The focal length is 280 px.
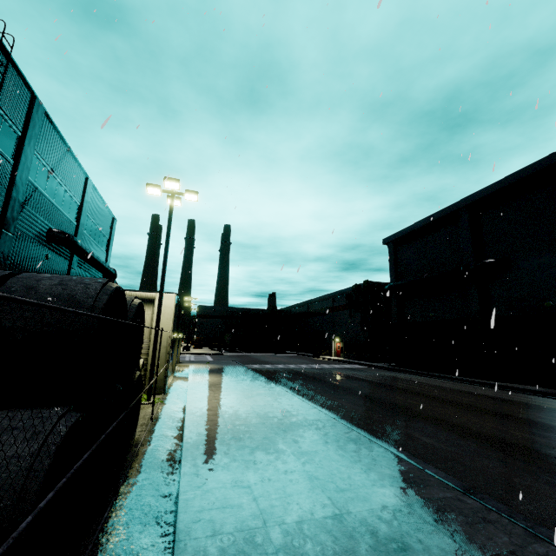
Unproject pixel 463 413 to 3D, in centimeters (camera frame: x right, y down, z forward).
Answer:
(805, 590, 1207)

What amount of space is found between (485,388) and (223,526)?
21712 millimetres

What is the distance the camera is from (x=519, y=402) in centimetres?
1480

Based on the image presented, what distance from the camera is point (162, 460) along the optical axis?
6656 mm

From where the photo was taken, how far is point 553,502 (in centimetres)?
540

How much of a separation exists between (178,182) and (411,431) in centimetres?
1381

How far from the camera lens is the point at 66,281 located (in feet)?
13.1

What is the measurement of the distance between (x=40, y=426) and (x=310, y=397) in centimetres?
1332

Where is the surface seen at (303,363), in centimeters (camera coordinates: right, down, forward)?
(326, 1088, 3534)

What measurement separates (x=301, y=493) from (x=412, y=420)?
7683mm

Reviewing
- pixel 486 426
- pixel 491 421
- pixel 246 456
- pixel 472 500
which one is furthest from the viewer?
pixel 491 421

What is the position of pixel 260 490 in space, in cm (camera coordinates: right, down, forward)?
(-32, 386, 505)

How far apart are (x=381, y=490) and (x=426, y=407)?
9.56m

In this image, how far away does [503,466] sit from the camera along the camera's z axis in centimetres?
697

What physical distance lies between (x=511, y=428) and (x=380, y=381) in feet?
36.9

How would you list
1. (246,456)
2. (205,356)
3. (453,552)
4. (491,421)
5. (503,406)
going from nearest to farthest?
(453,552) → (246,456) → (491,421) → (503,406) → (205,356)

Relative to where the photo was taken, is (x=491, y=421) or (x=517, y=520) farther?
(x=491, y=421)

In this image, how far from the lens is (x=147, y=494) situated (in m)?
5.11

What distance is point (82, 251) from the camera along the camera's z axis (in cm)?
2016

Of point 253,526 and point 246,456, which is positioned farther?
point 246,456

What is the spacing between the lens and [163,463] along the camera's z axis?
6500mm

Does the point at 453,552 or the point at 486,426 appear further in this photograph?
the point at 486,426

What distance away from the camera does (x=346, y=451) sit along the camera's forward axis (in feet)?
22.8
